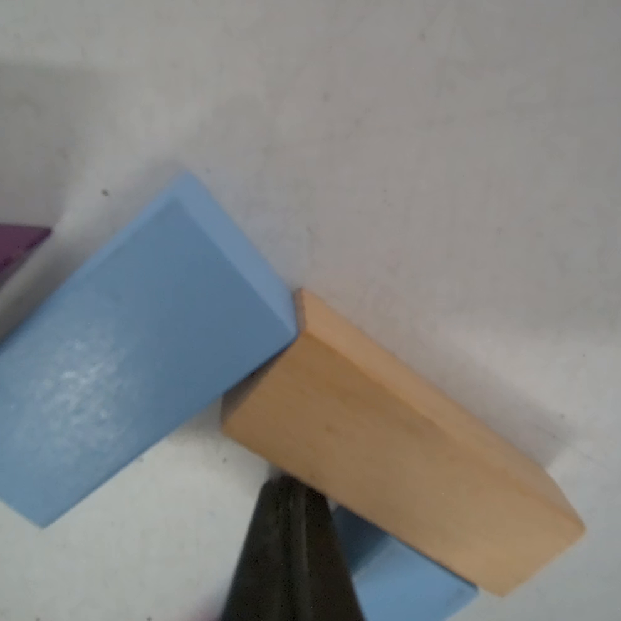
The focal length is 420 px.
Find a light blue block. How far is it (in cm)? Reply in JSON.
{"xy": [170, 316], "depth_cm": 6.3}
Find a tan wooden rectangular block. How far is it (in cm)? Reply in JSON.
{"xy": [336, 412], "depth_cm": 7.1}
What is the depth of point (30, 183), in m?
0.070
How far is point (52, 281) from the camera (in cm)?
7.6
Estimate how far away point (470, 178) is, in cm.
7.4
